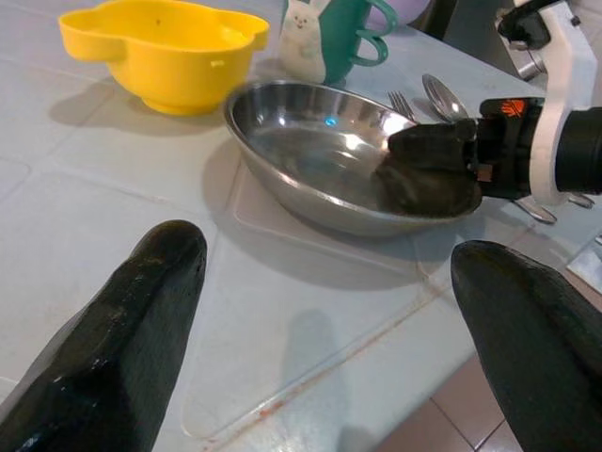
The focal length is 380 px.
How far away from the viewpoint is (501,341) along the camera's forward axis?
0.254 ft

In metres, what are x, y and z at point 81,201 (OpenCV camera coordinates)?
(-0.119, -0.013, 0.204)

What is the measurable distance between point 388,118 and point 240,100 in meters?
0.114

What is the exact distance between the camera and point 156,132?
10.26 inches

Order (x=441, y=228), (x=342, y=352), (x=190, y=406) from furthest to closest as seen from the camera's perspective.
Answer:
(x=441, y=228) > (x=342, y=352) > (x=190, y=406)

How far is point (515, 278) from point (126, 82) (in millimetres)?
252

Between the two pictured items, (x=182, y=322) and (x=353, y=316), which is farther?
(x=353, y=316)

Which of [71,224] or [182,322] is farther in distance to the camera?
[71,224]

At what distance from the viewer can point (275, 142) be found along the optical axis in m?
0.273

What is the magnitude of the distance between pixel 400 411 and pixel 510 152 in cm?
15.0

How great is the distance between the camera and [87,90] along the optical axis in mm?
285

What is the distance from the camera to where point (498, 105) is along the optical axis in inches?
8.66

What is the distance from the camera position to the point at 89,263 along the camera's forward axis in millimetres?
176

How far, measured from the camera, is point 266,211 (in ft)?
0.744

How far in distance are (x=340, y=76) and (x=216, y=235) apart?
230 millimetres

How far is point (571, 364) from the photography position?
0.194 feet

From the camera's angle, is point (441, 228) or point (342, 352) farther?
point (441, 228)

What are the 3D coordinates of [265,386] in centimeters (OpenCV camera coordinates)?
(-1.5, 6.5, 15.4)

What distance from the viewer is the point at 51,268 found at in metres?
0.170

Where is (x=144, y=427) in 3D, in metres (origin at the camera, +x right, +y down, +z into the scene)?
(-0.028, 0.036, 0.067)

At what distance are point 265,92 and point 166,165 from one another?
0.286ft

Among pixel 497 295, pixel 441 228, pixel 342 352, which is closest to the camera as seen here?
pixel 497 295

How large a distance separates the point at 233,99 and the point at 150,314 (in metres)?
0.201
